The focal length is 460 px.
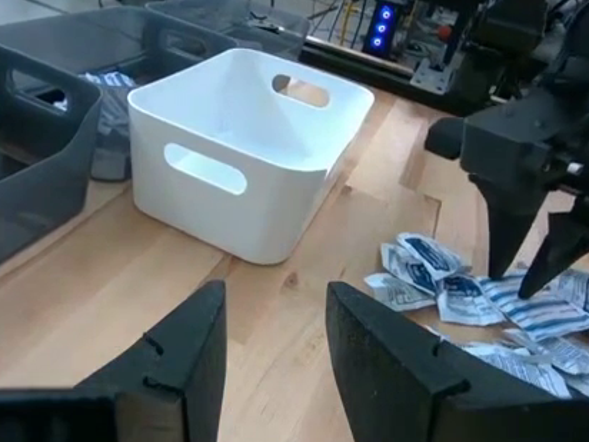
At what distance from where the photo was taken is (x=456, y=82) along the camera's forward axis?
2.243ft

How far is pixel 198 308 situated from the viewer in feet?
0.287

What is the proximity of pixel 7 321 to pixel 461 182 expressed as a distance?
1.417ft

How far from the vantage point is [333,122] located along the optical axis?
16.62 inches

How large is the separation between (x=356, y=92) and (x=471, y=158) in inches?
6.82

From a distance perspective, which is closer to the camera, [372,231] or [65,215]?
[65,215]

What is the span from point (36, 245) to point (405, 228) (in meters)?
0.285

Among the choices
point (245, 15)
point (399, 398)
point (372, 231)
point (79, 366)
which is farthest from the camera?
point (245, 15)

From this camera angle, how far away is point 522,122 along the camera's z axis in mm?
258

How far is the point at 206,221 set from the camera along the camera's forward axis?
0.991 ft

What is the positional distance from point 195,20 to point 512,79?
444 mm

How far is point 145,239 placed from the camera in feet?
0.988

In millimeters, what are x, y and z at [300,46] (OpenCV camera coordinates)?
(7, -240, 640)

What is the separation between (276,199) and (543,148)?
0.456ft

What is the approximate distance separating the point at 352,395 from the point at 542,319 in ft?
0.969

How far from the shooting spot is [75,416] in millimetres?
34

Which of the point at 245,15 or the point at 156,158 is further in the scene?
the point at 245,15

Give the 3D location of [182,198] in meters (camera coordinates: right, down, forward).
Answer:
(-0.074, -0.015, 0.298)

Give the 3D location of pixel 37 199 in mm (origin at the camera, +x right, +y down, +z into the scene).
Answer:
(-148, -12, 251)

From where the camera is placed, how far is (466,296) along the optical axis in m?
0.337

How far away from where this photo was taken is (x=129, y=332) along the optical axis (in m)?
0.241

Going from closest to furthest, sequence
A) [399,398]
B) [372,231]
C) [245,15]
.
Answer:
[399,398]
[372,231]
[245,15]

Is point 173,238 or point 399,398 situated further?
point 173,238
